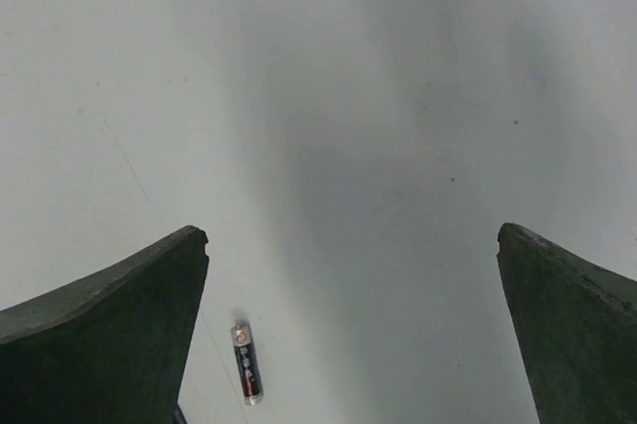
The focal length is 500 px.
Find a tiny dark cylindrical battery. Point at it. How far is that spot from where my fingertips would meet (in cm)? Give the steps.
Where the fingertips would meet: pixel (351, 234), depth ≈ 14.9 cm
Tiny dark cylindrical battery: pixel (245, 350), depth ≈ 27.4 cm
Forward = object depth − fingertip depth = 27.4 − 14.9 = 12.5 cm
Right of the fingertips ≈ -5.9 cm
Down from the fingertips ≈ 7.8 cm
Distance = √(forward² + right² + down²) = √(12.5² + (-5.9)² + 7.8²) = 15.9 cm
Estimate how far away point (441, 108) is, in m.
0.220
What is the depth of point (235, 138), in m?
0.268
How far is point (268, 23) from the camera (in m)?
0.253
